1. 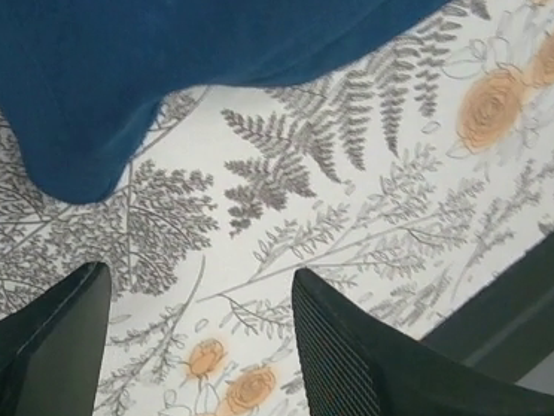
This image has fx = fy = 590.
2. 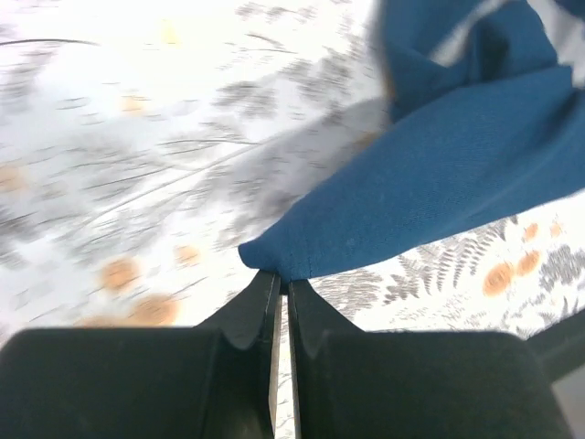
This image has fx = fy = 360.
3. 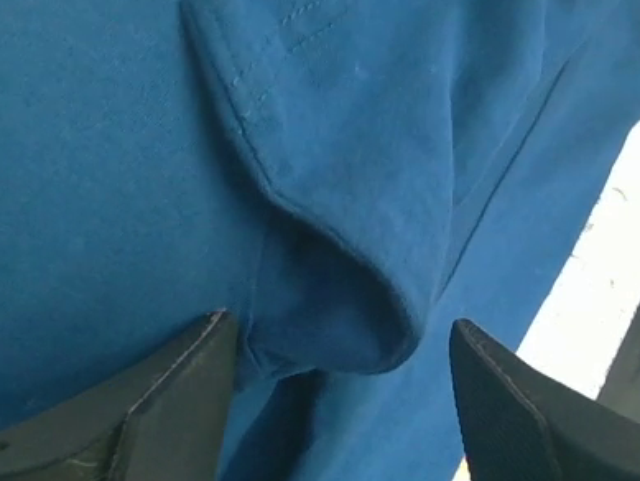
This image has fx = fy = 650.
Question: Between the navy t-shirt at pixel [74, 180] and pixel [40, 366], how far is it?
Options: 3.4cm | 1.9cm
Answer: 3.4cm

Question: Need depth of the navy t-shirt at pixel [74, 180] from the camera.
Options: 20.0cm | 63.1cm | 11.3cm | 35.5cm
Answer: 11.3cm

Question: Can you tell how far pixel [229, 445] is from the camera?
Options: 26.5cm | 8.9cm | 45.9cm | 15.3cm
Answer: 15.3cm

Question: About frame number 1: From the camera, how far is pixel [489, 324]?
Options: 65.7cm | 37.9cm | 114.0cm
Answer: 37.9cm

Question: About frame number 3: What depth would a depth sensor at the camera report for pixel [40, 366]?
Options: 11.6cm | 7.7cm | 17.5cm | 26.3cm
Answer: 11.6cm

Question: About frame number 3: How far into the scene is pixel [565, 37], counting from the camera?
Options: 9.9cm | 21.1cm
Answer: 21.1cm

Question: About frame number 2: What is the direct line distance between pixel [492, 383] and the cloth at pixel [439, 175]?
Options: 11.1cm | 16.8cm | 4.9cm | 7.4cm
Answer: 16.8cm

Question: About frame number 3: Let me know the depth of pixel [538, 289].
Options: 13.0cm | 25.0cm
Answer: 25.0cm

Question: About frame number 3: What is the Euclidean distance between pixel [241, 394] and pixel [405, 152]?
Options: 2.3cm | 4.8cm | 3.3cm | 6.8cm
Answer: 6.8cm

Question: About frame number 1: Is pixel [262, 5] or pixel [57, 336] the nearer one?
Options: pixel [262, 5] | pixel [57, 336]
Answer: pixel [57, 336]

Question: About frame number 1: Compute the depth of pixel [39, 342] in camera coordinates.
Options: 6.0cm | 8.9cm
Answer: 8.9cm

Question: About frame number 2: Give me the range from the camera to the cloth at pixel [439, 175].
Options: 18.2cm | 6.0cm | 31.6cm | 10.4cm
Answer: 18.2cm

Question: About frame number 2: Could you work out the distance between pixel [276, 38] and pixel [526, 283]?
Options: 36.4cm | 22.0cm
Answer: 36.4cm

